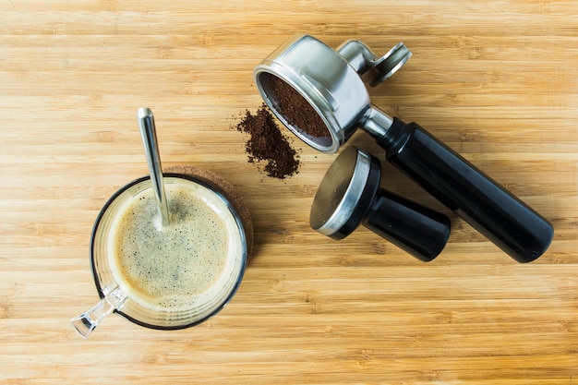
Input: Tell me which of the metal spoon and the glass espresso cup is more distant from the lens. Tell me briefly.
Output: The glass espresso cup, I'd say.
Input: what is distance of the clear glass mug to the camera
I need it in centimeters. Roughly is fine. Answer in a sentence.
Output: It's about 46 centimeters away.
Input: I'd like to know the distance between the glass espresso cup located at 164,255 and the clear glass mug located at 130,295. I need it in centimeters. Roughly is fine. Tell me briefly.
Output: Straight line: 3 centimeters.
Input: how far apart the pile of ground coffee located at 269,144 and the spot at pixel 443,174
I need it in centimeters. Roughly is fine. Tell me briefly.
Output: Best guess: 11 centimeters.
Input: how far between the spot at pixel 262,139 and the metal spoon located at 153,161
I need it in centimeters. Roughly is fine. Tell me briefly.
Output: approx 11 centimeters
Input: Does the pile of ground coffee located at 269,144 lie beyond 90 centimeters of the camera? (yes/no)
Output: No.
Input: Judge whether the spot at pixel 14,277 lies more than 20 centimeters away from the camera. (yes/no)
Output: Yes.
